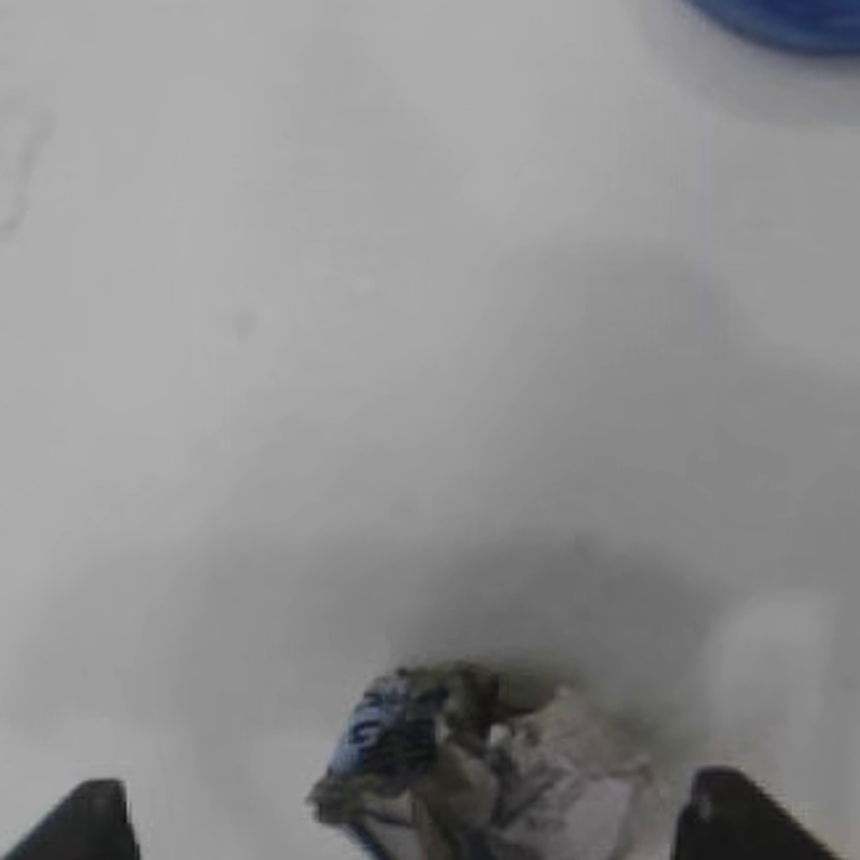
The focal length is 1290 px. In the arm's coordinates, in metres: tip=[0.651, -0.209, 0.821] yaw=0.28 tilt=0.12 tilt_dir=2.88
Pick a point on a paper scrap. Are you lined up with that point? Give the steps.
Paper scrap: pixel (491, 813)
Spot straight below the gripper: (404, 769)
Error right in the image: about 0.008 m
Error up in the image: about -0.004 m
Image right, in the arm's axes = (cos(yaw), sin(yaw)) = (cos(0.28), sin(0.28)) = (0.961, 0.276)
Image up, in the arm's axes = (-sin(yaw), cos(yaw)) = (-0.276, 0.961)
Move = error right * image right + error up * image up = 0.008 * (0.961, 0.276) + (-0.004) * (-0.276, 0.961) = (0.009, -0.002) m
Goal = tip + move = (0.651, -0.209) + (0.009, -0.002) = (0.660, -0.211) m
Length of the move = sqrt(0.009^2 + (-0.002)^2) = 0.009 m
Lined up (within 0.02 m)? 0.009 < 0.02, so yes
